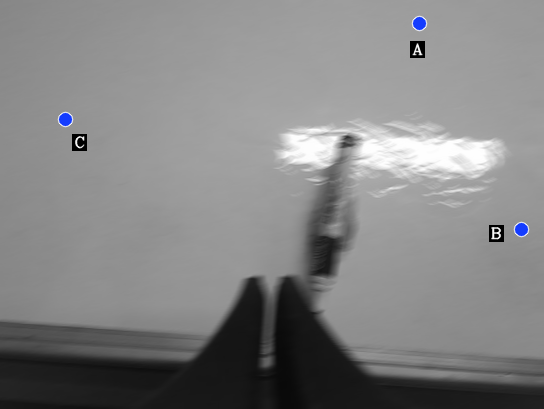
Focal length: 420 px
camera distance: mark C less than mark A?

yes

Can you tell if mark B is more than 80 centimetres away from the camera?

no

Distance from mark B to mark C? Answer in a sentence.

Taking depth into account, mark C and mark B are 37.2 centimetres apart.

